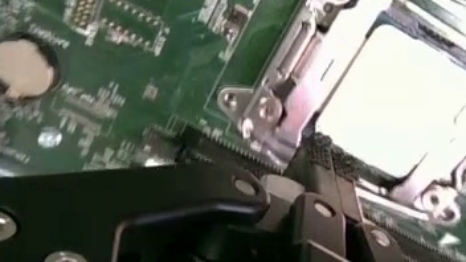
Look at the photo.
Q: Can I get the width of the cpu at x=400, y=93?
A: about 4.0 centimeters
